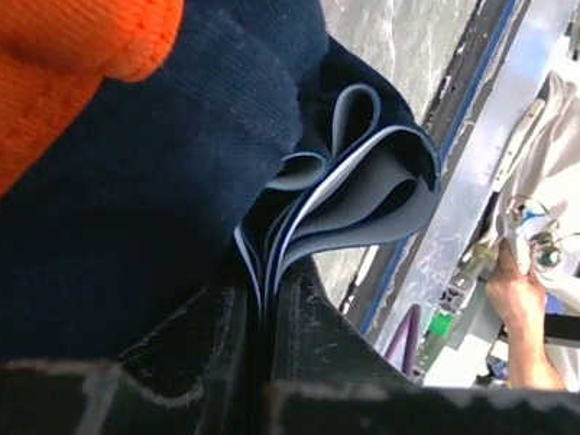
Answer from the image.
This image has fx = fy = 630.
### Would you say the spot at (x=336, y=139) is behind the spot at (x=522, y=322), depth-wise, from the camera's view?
no

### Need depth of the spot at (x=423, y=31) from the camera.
0.23 metres

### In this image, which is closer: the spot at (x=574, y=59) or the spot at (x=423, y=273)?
the spot at (x=423, y=273)

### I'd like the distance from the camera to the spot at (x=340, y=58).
0.12 metres

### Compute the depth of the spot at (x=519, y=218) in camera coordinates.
1.13 metres

